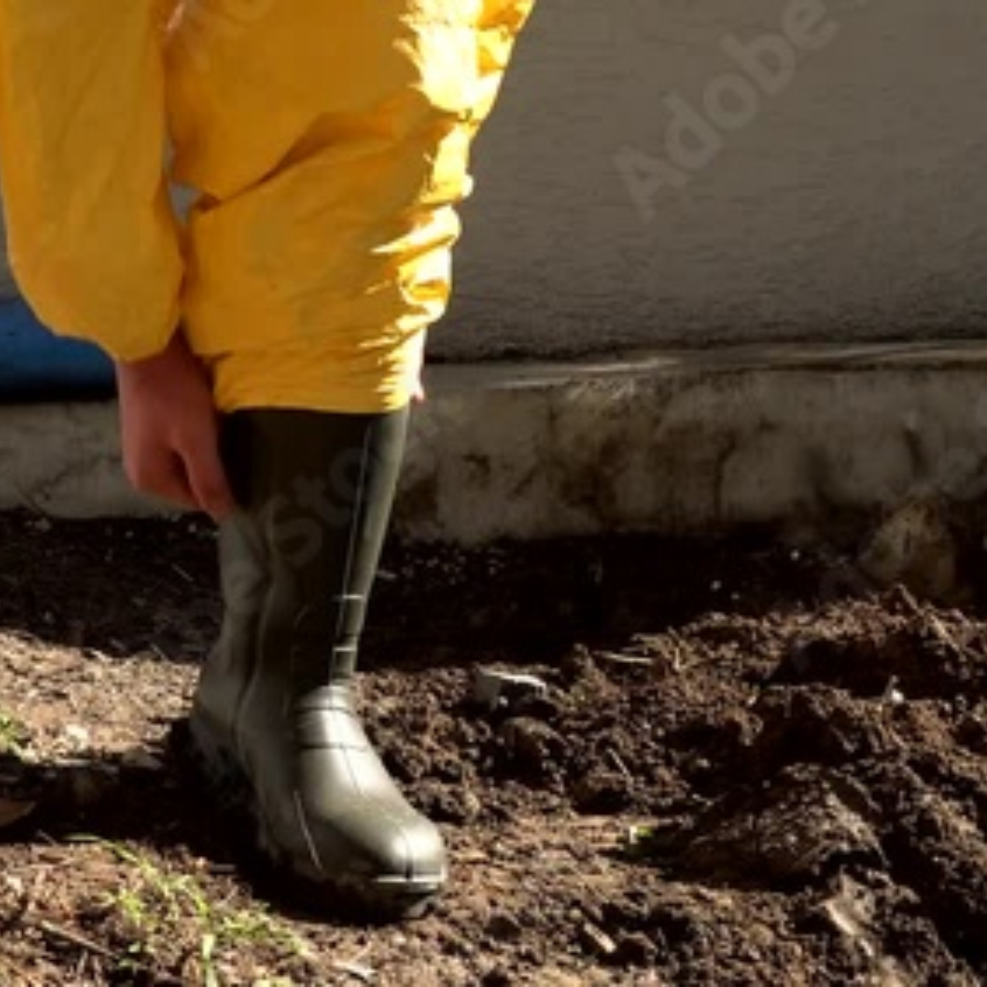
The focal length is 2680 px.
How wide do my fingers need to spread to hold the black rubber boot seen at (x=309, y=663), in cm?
10.5 cm.
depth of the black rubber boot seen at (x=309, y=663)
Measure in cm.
184.1 cm.
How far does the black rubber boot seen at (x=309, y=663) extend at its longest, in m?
0.340 m.
